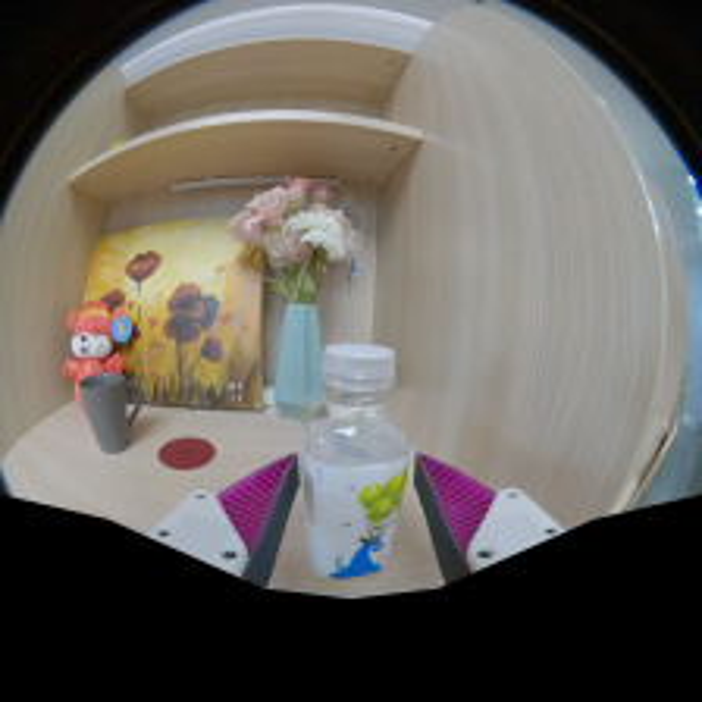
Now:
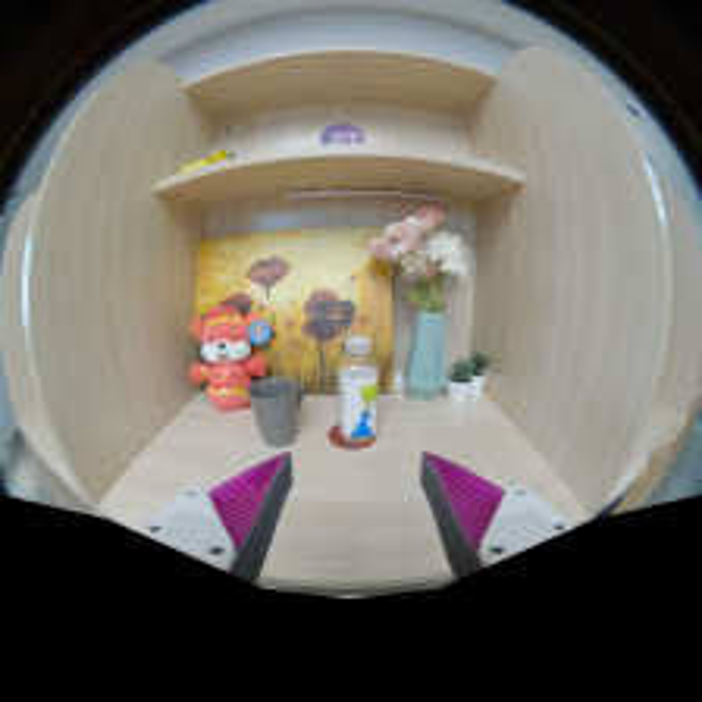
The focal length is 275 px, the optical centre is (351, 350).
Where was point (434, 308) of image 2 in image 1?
[302, 298]
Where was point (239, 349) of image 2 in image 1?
[99, 344]
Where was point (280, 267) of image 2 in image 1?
[153, 261]
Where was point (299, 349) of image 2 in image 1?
[159, 351]
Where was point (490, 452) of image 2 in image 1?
hidden
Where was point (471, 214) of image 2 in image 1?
[373, 203]
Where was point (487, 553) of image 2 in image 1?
on the gripper
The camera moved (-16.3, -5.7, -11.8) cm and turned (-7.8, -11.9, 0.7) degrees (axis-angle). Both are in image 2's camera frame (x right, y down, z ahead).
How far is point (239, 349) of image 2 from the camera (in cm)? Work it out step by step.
Match in image 1: (99, 344)
Lens distortion: too large to triangulate
Depth ≈ 54.8 cm
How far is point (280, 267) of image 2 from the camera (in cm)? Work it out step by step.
Match in image 1: (153, 261)
Lens distortion: too large to triangulate
Depth ≈ 62.0 cm
